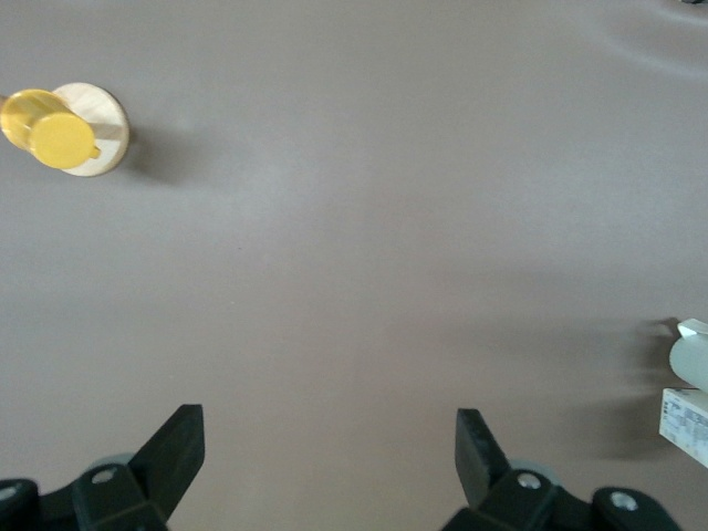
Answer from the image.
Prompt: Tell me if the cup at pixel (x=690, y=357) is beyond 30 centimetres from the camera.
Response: yes

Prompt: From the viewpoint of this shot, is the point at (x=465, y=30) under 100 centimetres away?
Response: yes

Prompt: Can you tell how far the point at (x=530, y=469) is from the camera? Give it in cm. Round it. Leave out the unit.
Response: 11

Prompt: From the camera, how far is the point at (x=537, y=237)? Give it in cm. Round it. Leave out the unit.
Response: 61

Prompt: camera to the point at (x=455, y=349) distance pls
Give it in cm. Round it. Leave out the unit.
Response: 63

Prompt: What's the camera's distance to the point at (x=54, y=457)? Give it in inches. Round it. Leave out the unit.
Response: 27

